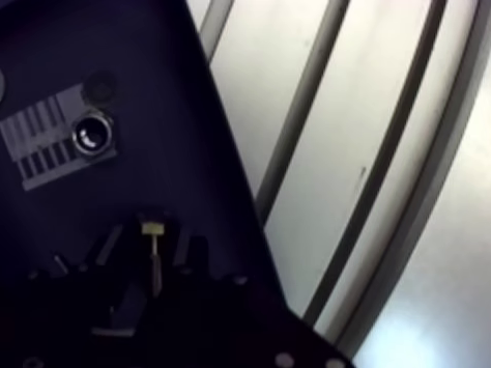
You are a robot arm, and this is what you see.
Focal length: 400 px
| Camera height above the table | 7 inches |
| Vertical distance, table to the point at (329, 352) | 4 inches |
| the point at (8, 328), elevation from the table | 3 inches |
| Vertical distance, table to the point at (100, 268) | 2 inches |
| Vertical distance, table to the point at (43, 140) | 0 inches |
